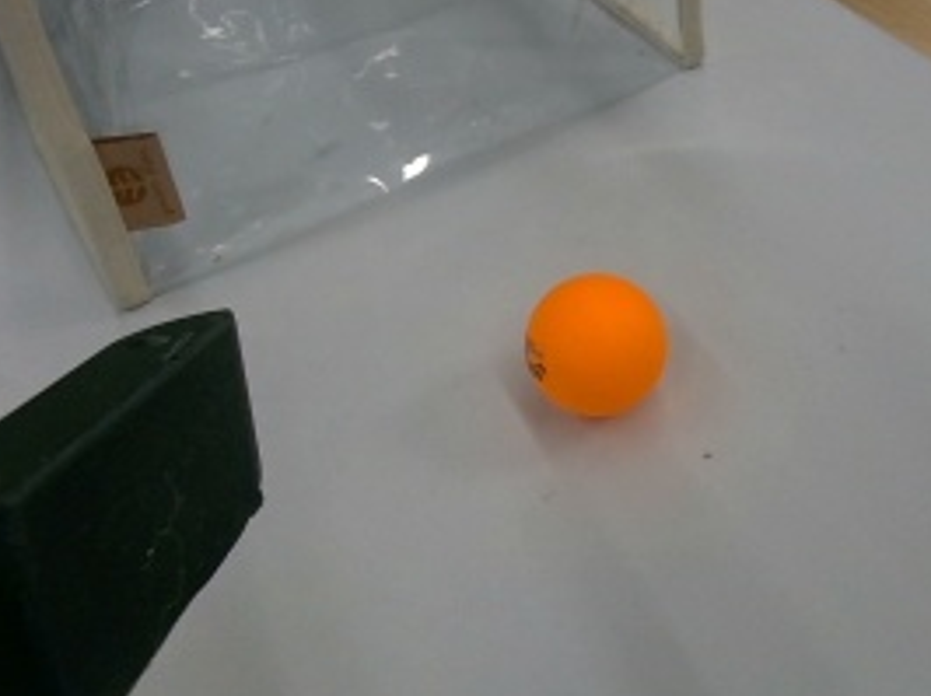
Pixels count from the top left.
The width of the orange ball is 39 mm.
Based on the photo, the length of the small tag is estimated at 28 mm.
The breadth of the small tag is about 18 mm.
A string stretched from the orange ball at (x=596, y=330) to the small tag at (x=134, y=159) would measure 147 mm.
